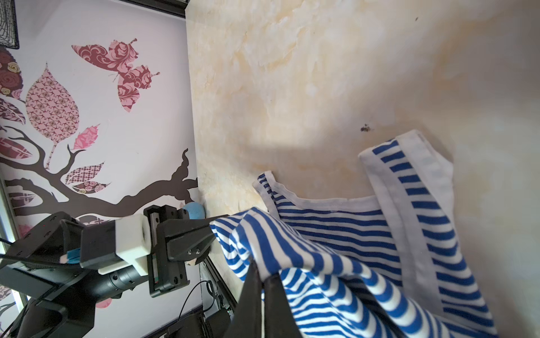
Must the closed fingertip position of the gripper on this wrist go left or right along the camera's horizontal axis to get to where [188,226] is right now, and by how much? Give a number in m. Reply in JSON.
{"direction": "left", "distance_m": 0.096}

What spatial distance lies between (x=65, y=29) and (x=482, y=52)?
29.32 inches

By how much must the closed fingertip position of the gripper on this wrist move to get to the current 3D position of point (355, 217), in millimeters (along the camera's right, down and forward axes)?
(90, 0, 88)

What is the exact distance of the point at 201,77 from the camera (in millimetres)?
493

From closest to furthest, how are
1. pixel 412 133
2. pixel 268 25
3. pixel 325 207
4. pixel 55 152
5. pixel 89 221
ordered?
pixel 412 133, pixel 325 207, pixel 268 25, pixel 55 152, pixel 89 221

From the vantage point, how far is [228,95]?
38.1 cm

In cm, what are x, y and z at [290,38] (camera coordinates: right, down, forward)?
(3.4, -14.0, 23.0)

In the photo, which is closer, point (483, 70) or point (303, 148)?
point (483, 70)

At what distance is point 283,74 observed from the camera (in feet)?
0.813

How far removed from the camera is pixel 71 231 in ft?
0.695

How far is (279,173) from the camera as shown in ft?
0.908

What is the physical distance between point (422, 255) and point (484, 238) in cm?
3.4

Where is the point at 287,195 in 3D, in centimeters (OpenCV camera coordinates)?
(3.4, 4.5, 26.2)

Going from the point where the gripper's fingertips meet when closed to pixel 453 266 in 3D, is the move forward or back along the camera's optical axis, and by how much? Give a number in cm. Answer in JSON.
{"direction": "forward", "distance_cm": 2.8}

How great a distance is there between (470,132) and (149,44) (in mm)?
712

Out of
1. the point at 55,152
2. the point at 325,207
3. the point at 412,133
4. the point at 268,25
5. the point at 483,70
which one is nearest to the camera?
the point at 483,70

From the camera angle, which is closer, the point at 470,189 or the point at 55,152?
the point at 470,189

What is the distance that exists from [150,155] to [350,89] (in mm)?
620

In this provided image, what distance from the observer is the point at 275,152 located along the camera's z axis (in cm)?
27.9

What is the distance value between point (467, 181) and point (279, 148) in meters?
0.186

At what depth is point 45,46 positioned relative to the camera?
0.447m

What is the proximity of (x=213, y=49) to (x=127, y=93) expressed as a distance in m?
0.320

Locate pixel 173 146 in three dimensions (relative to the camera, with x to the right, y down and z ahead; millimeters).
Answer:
(-303, -47, 643)

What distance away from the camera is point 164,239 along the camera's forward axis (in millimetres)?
235

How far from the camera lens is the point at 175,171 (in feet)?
2.168

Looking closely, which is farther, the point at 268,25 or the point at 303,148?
the point at 268,25

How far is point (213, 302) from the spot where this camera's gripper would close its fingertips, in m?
0.587
